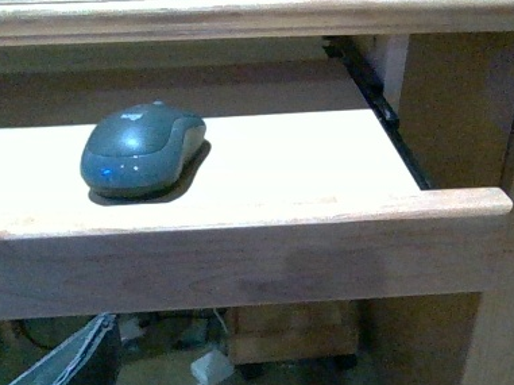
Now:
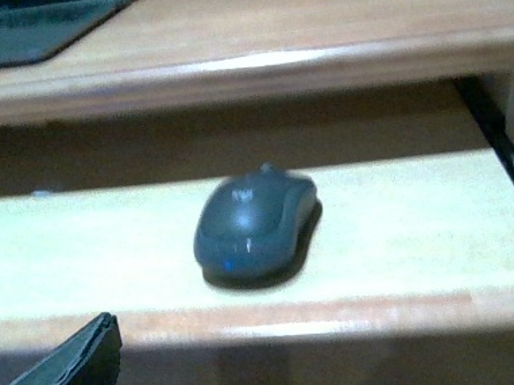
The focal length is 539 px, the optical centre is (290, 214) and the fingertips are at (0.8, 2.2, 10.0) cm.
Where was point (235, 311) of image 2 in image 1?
[117, 211]
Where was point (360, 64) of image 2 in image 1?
[252, 14]
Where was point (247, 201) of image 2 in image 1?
[136, 122]
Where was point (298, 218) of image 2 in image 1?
[185, 145]
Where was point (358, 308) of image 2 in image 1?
[236, 210]
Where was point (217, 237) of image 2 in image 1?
[104, 153]
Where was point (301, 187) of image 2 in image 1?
[190, 119]
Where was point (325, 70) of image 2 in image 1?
[219, 19]
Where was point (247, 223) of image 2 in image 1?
[134, 142]
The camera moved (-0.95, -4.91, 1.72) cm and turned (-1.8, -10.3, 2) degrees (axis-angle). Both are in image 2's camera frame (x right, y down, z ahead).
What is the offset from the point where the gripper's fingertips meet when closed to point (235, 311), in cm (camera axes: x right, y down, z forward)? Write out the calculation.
Match in image 1: (117, 211)
Lens distortion: small
Corrected for the turn = (117, 211) rotated by (1.8, 10.3, -2) degrees = (219, 199)
Disparity in y = 199 − 311 = -112 px
Pixels from centre = 199 − 214 = -15 px
Depth = (focal length × move down − pixels from centre × move ahead) ÷ disparity = (539 × (-4.91) − (-15) × 1.72) ÷ (-112) = (-2646.49 − (-25.8)) ÷ (-112) = -2620.69 ÷ (-112) = 23.4 cm
Right of the camera = (x − centre x) × depth ÷ focal length = (235 − 290) × 23.4 ÷ 539 = -2.4 cm
Down from the camera = (y − centre y) × depth ÷ focal length = (311 − 214) × 23.4 ÷ 539 = 4.2 cm
From the fingertips = (right, down, depth) − fingertips = (-2.4, 4.2, 23.4) − (0.8, 2.2, 10.0) = (-3.2, 2.0, 13.4) cm
Between the fingers? no
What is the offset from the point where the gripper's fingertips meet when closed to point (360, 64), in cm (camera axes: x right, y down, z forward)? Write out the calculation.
Match in image 1: (252, 14)
Lens distortion: small
Corrected for the turn = (252, 14) rotated by (1.8, 10.3, -2) degrees = (342, -6)
Disparity in y = -6 − 64 = -70 px
Pixels from centre = -6 − 214 = -220 px
Depth = (focal length × move down − pixels from centre × move ahead) ÷ disparity = (539 × (-4.91) − (-220) × 1.72) ÷ (-70) = (-2646.49 − (-378.4)) ÷ (-70) = -2268.09 ÷ (-70) = 32.4 cm
Right of the camera = (x − centre x) × depth ÷ focal length = (360 − 290) × 32.4 ÷ 539 = 4.2 cm
Down from the camera = (y − centre y) × depth ÷ focal length = (64 − 214) × 32.4 ÷ 539 = -9.0 cm
From the fingertips = (right, down, depth) − fingertips = (4.2, -9.0, 32.4) − (0.8, 2.2, 10.0) = (3.4, -11.2, 22.4) cm
Between the fingers? no
